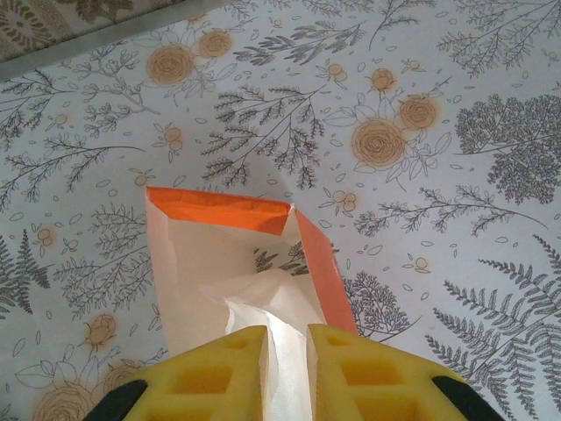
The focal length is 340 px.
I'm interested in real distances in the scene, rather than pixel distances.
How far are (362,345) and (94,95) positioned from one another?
294 millimetres

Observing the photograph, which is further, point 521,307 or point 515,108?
point 515,108

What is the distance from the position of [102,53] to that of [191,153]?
0.13 meters

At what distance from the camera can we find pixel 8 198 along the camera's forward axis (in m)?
0.26

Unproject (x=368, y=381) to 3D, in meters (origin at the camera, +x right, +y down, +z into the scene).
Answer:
(0.018, 0.037, 0.073)

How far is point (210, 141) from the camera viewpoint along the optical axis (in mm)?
263

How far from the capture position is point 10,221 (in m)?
0.25

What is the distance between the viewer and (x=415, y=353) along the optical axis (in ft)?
0.71

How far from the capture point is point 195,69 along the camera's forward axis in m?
0.28

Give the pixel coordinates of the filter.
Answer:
[264,303]

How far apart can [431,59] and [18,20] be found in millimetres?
347

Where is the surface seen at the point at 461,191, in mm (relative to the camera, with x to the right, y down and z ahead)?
(129, -13, 245)

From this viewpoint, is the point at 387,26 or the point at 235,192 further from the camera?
the point at 387,26

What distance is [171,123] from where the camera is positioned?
269 mm

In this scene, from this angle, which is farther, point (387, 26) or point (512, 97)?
point (387, 26)

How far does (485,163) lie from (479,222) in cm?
4.6

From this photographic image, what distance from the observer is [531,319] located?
22.0 cm

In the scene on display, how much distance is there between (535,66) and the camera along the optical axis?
27.2cm
